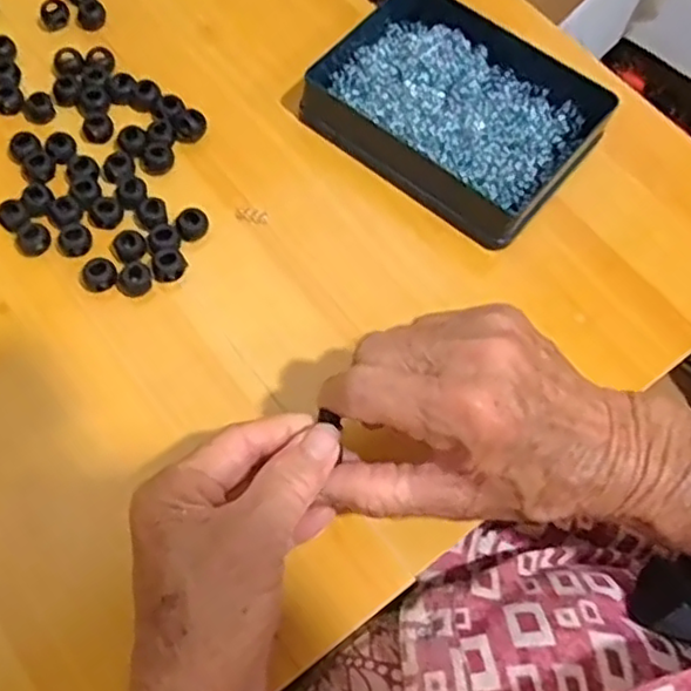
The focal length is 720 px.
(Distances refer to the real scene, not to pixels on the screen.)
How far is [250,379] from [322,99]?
6.55 inches

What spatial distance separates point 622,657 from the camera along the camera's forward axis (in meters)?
0.303

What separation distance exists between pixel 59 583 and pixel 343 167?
0.889ft

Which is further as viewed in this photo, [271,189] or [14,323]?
[271,189]

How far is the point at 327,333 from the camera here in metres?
0.375

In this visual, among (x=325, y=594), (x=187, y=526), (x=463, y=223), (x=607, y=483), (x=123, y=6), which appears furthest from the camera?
(x=123, y=6)

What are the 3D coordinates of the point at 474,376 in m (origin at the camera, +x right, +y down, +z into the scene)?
(0.045, 0.012, 0.268)

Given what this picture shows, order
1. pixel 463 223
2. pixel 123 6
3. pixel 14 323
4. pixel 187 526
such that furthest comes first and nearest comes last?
pixel 123 6
pixel 463 223
pixel 14 323
pixel 187 526

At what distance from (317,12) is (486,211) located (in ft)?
0.614

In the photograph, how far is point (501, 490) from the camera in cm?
27.9

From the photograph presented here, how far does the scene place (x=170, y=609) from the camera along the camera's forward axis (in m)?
0.239

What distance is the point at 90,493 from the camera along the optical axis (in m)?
0.327

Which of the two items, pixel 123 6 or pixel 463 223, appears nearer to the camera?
pixel 463 223

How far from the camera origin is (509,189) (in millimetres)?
410

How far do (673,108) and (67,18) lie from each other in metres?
0.799

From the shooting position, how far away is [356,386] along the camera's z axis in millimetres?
277

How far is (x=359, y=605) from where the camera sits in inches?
12.71

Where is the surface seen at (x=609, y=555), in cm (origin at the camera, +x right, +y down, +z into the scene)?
(13.2, 10.8, 38.4)

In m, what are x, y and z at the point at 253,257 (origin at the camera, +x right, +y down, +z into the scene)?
(-0.052, -0.047, 0.390)

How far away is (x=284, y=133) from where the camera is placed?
1.407 ft

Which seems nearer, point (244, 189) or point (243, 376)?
point (243, 376)

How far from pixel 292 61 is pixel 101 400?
24.4 centimetres

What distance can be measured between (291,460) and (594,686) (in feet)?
0.477
